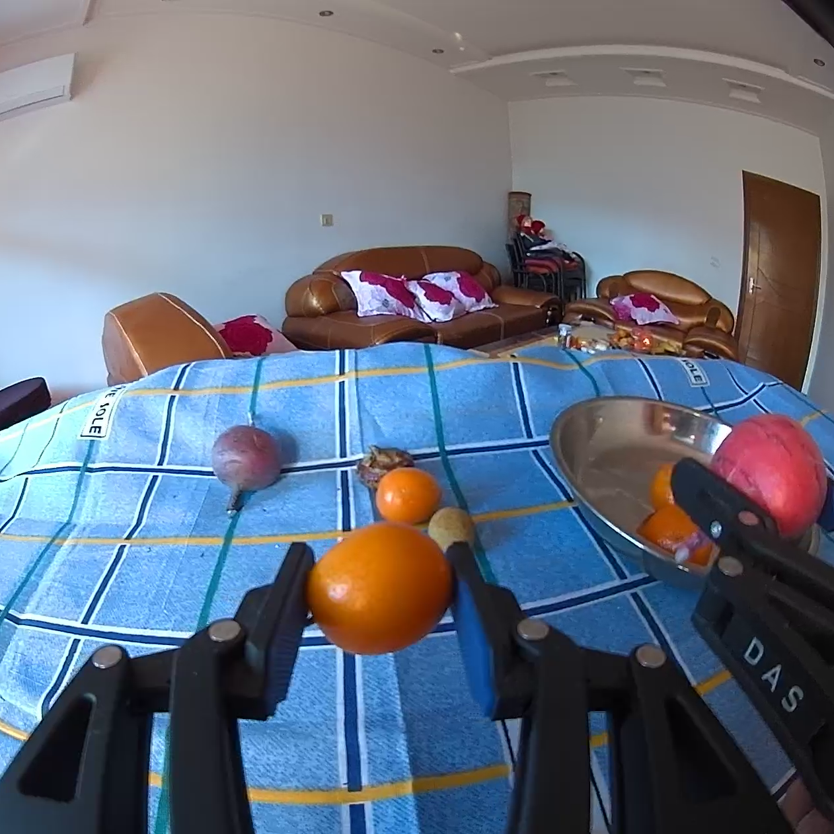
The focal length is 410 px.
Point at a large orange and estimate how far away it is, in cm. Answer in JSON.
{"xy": [381, 589], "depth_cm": 9.3}
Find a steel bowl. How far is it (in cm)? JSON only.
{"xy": [608, 443], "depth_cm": 30.6}
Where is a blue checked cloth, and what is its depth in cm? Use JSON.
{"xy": [84, 529], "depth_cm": 25.0}
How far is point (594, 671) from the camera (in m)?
0.06
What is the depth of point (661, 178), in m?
2.50
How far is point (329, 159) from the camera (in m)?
2.33
